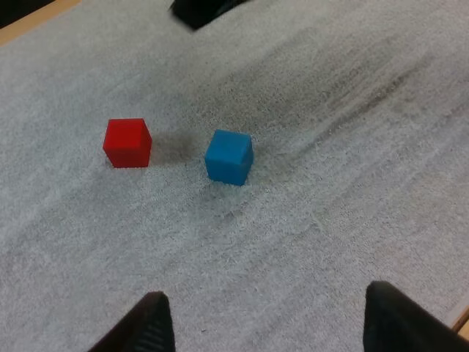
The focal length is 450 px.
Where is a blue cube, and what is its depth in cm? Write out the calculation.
Location: (229, 155)
Edge pixels: (224, 182), (233, 131)
Size in pixels = sqrt((233 - 224)^2 + (182 - 131)^2) = 52 px
Physical size ≈ 5.6 cm
Distance = focal length * physical size / size in pixels = 450 * 5.6 / 52 = 48.5 cm
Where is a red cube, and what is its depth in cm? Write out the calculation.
Location: (128, 143)
Edge pixels: (126, 119), (127, 167)
Size in pixels = sqrt((127 - 126)^2 + (167 - 119)^2) = 48 px
Physical size ≈ 5.3 cm
Distance = focal length * physical size / size in pixels = 450 * 5.3 / 48 = 49.7 cm
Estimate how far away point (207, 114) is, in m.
0.539
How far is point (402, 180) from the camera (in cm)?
46.5
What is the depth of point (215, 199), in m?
0.470
